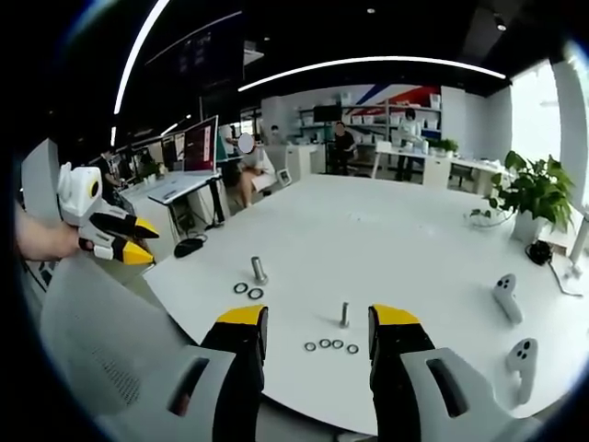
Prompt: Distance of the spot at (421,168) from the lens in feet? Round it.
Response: 14 ft

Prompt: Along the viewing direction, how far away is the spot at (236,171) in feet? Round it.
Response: 7 ft

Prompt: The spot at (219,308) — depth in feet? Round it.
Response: 1 ft

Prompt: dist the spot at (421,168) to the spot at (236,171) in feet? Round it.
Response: 14 ft

